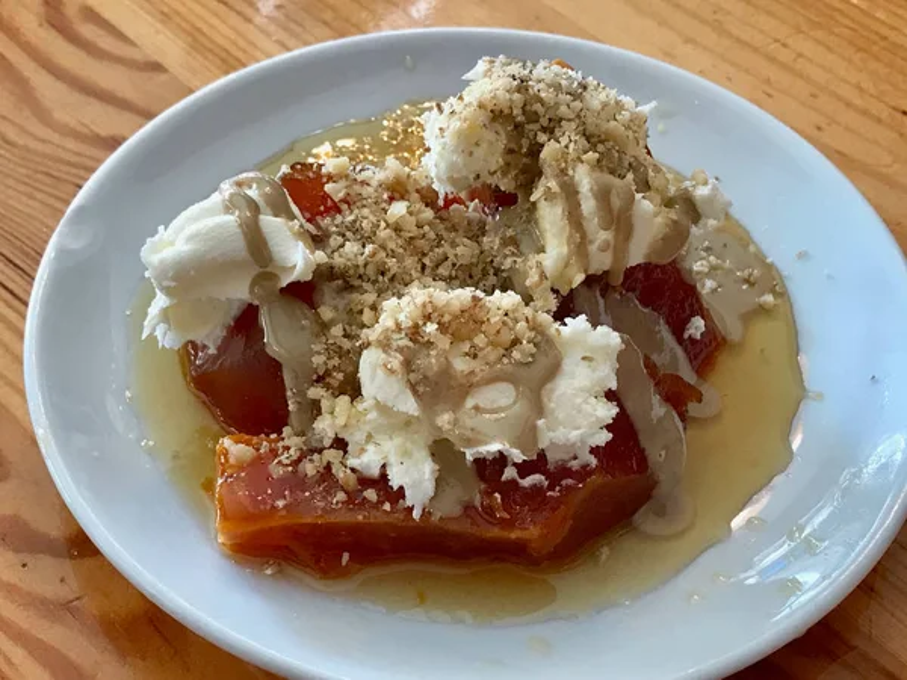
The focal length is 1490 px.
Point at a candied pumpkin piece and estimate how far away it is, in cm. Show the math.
Location: (393, 531)
Endpoints: (218, 516), (647, 497)
Span in pixels = √((647 − 218)² + (516 − 497)²) = 429 px
Real span ≈ 8.9 cm
Distance = focal length × real span ÷ span in pixels = 1490 × 8.9 ÷ 429 = 30.9 cm
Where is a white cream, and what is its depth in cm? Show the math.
Location: (558, 425)
Endpoints: (349, 443), (616, 386)
Span in pixels = √((616 − 349)² + (443 − 386)²) = 273 px
Real span ≈ 5.6 cm
Distance = focal length × real span ÷ span in pixels = 1490 × 5.6 ÷ 273 = 30.6 cm
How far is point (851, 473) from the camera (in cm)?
32.4
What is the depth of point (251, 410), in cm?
33.5
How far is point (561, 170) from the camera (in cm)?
32.9
